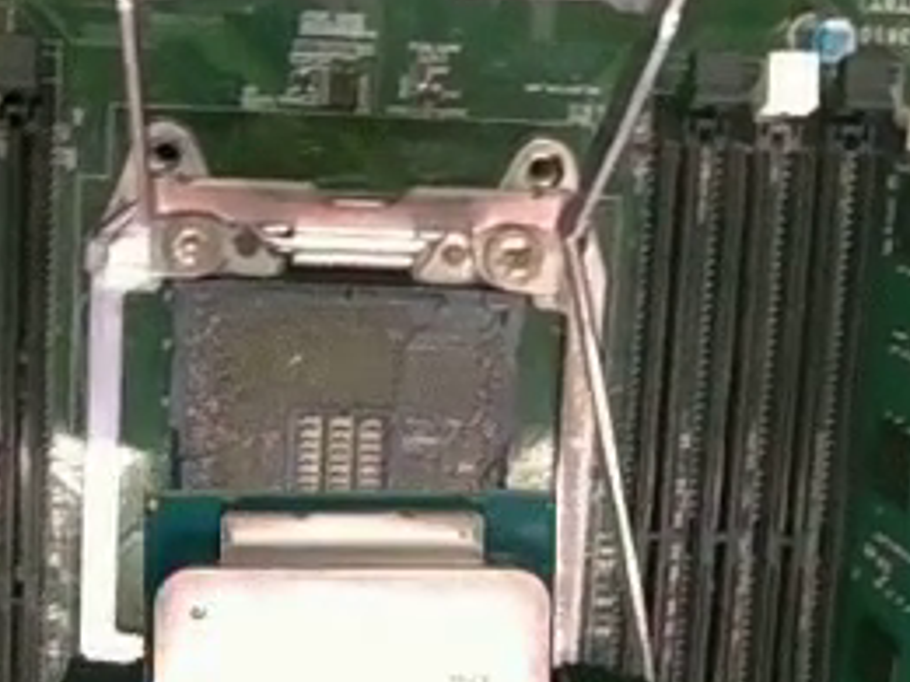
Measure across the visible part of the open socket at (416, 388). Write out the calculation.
True size ≈ 5.9 cm
Opposite edges: (166, 388), (558, 388)
Apparent size = 558 - 166 = 392 px
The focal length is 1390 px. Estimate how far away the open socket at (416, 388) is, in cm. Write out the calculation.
Depth = focal length * true size / apparent size = 1390 * 5.9 / 392 = 20.9 cm
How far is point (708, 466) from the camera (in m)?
0.21
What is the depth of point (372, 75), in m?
0.20
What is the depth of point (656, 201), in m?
0.20
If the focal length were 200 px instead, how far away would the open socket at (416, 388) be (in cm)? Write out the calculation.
Depth = focal length * true size / apparent size = 200 * 5.9 / 392 = 3.0 cm
